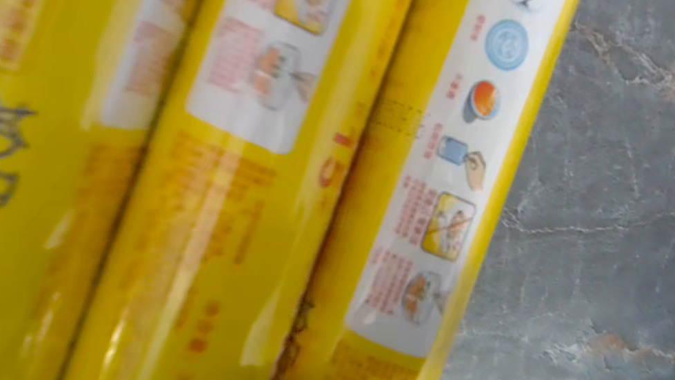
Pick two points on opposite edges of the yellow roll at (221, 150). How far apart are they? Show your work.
Actual size ≈ 3.5 cm
Opposite edges: (156, 126), (338, 193)
Size in pixels = √((338 − 156)² + (193 − 126)²) = 194 px
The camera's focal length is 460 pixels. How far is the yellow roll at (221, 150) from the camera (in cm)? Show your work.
Depth = focal length × actual size / size in pixels = 460 × 3.5 / 194 = 8.3 cm
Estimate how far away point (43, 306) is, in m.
0.075
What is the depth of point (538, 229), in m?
0.162
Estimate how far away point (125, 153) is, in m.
0.079
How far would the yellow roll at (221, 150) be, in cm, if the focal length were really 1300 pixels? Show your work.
Depth = focal length × actual size / size in pixels = 1300 × 3.5 / 194 = 23.5 cm
